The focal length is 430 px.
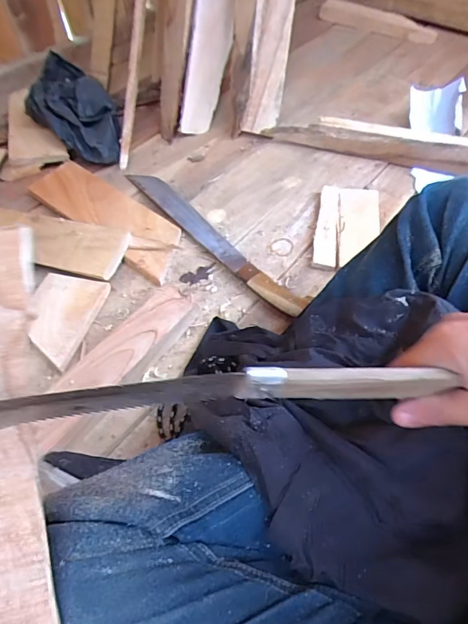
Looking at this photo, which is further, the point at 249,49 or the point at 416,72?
the point at 416,72

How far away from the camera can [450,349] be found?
0.235 metres

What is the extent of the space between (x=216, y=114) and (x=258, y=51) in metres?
0.144

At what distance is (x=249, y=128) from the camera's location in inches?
32.51

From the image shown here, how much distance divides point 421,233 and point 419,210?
0.029 meters

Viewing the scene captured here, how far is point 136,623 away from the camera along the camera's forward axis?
214 mm

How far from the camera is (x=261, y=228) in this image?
68.7 cm

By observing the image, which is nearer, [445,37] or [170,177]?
[170,177]

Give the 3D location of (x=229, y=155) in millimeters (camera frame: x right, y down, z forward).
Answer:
(-8, -298, 813)

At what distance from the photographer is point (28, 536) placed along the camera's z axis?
21.8 cm

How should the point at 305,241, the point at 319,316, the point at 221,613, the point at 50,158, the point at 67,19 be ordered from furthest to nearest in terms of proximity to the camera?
the point at 67,19, the point at 50,158, the point at 305,241, the point at 319,316, the point at 221,613

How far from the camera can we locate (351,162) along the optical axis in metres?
0.777

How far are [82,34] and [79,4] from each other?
0.202 feet

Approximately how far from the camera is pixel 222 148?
0.824 metres

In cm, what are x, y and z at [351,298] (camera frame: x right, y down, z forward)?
(10.8, -1.3, 39.1)

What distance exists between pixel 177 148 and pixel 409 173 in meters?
0.429

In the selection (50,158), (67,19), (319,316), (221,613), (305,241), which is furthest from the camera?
(67,19)

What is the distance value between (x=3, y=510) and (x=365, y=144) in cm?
76.7

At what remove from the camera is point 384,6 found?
1.173 m

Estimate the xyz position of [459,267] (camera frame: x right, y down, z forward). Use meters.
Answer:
(0.194, -0.039, 0.368)

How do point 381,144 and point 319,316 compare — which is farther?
point 381,144

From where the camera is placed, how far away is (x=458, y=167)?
2.422 feet
